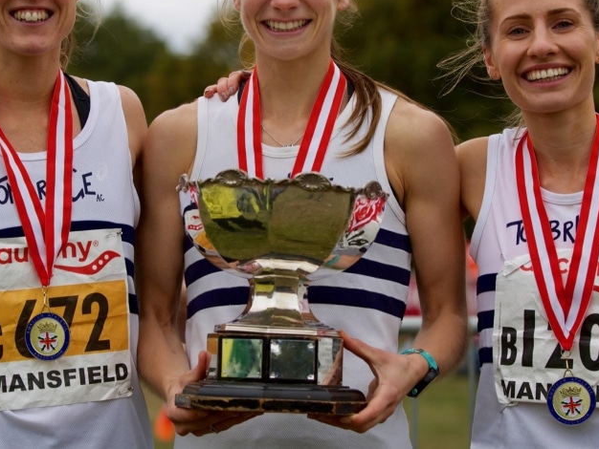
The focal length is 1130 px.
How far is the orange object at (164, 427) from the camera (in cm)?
899.2
